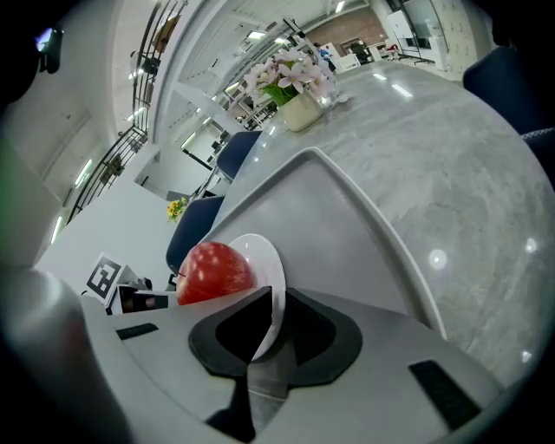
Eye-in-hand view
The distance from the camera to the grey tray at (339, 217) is 0.119 m.
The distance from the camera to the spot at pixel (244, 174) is 0.404 m.
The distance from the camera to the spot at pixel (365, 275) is 0.084 m.
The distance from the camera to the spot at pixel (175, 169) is 4.099 m.
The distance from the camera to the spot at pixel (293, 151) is 0.265 m.
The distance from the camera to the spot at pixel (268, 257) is 0.137 m.
